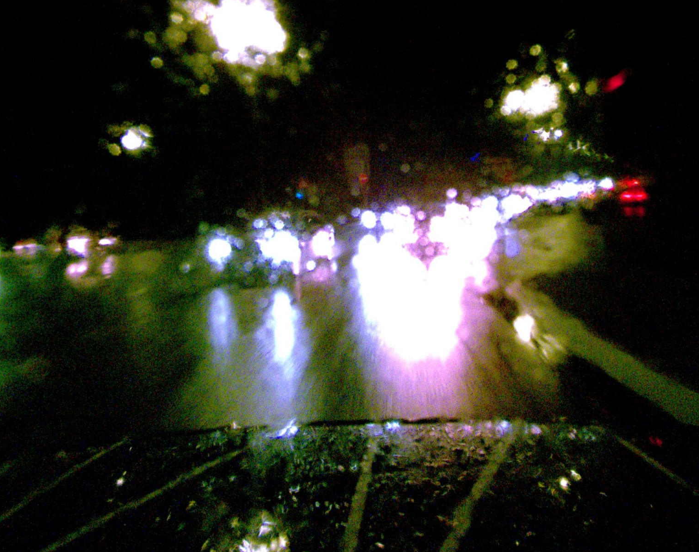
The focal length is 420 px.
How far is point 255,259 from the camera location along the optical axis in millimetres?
9323

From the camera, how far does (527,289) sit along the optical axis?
6811mm

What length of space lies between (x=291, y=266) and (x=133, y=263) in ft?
30.1

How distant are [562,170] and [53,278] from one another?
35.4m

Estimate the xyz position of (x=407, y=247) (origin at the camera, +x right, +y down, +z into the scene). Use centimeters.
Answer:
(213, -105, 1475)

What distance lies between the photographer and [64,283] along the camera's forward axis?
1158cm

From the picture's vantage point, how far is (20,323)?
7285 millimetres

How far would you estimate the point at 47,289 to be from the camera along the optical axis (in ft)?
36.8

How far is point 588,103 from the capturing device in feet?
20.1

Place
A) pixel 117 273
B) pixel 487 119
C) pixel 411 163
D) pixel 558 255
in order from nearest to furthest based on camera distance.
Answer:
pixel 558 255 < pixel 117 273 < pixel 487 119 < pixel 411 163

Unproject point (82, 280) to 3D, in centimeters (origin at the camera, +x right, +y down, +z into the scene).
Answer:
(-739, 1, 1249)

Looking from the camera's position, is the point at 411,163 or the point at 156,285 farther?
the point at 411,163

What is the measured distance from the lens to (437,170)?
221ft

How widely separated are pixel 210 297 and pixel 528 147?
23.0 m

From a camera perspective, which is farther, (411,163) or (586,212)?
(411,163)

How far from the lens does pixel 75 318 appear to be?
24.5 feet

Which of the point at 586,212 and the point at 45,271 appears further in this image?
the point at 45,271

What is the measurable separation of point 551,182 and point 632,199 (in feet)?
28.2

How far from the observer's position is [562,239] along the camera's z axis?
14910 mm

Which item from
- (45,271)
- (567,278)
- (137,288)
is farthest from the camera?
(45,271)

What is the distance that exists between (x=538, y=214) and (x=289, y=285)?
2477 cm

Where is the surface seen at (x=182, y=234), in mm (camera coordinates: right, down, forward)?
(-14136, -3788, 37106)

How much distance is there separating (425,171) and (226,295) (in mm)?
62879
